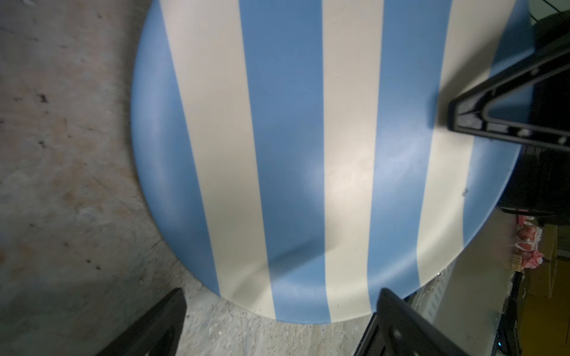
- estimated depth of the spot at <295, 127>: 9.6 cm
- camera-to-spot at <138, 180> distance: 8.9 cm
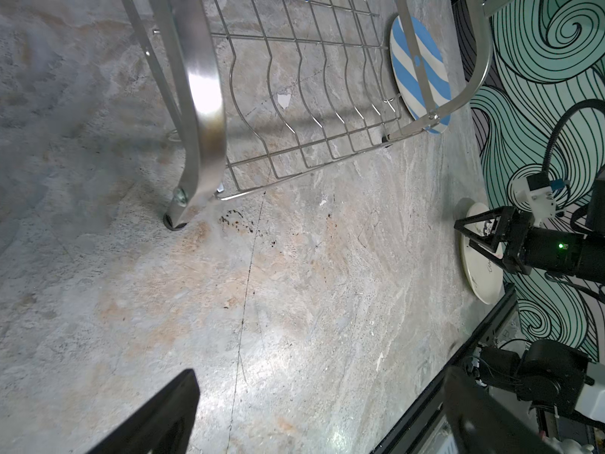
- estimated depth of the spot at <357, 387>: 29.2 cm
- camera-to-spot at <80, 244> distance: 17.6 cm
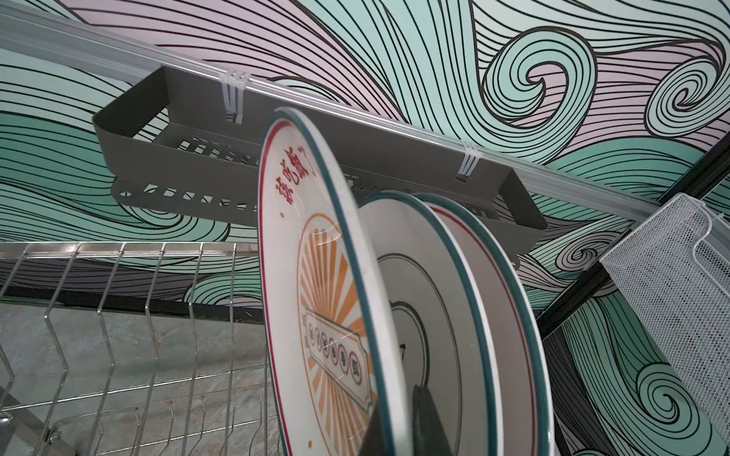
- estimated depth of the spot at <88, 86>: 36.6 cm
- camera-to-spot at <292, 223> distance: 17.8 cm
